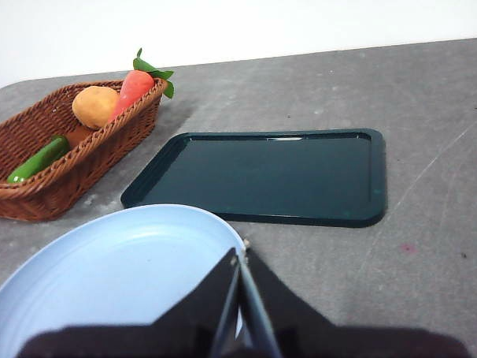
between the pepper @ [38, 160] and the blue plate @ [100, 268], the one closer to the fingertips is the blue plate.
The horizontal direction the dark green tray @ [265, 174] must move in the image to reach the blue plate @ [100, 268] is left.
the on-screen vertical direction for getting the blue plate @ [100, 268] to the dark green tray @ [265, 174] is up
